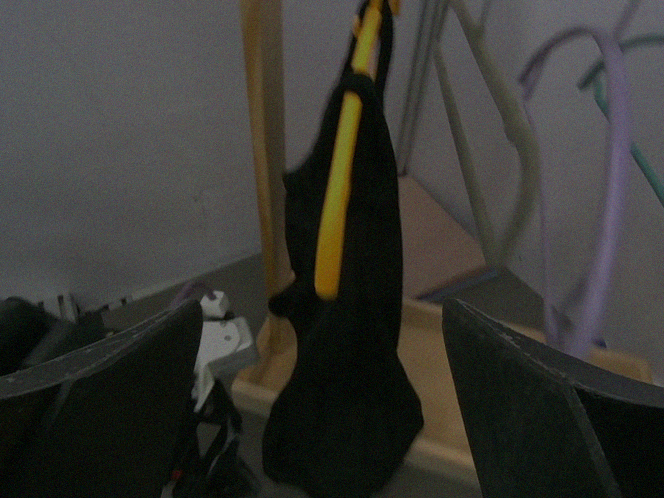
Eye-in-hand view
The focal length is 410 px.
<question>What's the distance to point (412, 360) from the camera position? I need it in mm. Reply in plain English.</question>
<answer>It's roughly 644 mm from the lens.</answer>
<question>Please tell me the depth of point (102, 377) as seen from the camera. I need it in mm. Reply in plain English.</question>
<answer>It's about 82 mm away.</answer>
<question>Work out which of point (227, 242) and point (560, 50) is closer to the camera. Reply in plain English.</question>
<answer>Point (560, 50), it seems.</answer>
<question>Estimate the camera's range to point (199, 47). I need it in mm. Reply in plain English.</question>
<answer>The camera is 579 mm from point (199, 47).</answer>
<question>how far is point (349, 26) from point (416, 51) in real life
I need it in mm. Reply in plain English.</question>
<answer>I'd say 158 mm.</answer>
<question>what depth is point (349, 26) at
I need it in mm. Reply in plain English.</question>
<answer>It's about 688 mm away.</answer>
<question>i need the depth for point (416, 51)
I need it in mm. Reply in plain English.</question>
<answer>Its depth is about 775 mm.</answer>
